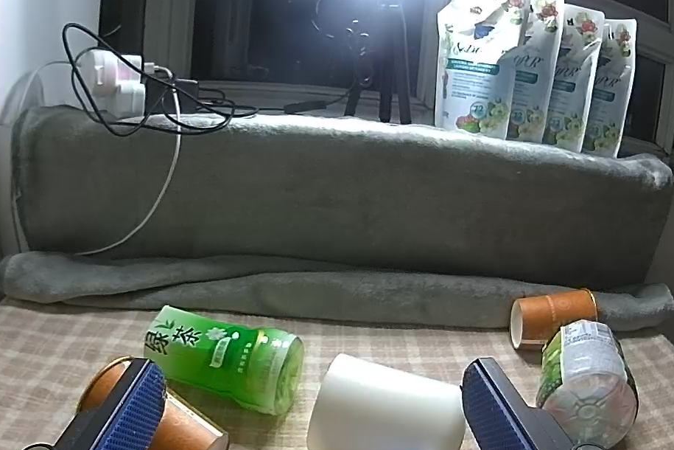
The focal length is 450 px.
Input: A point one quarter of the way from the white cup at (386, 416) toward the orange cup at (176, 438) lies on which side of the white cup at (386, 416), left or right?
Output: left
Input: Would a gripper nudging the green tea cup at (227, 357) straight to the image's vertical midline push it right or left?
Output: right
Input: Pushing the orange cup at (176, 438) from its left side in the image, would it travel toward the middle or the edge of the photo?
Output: the middle
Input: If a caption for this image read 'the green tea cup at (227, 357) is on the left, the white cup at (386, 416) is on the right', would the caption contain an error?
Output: no
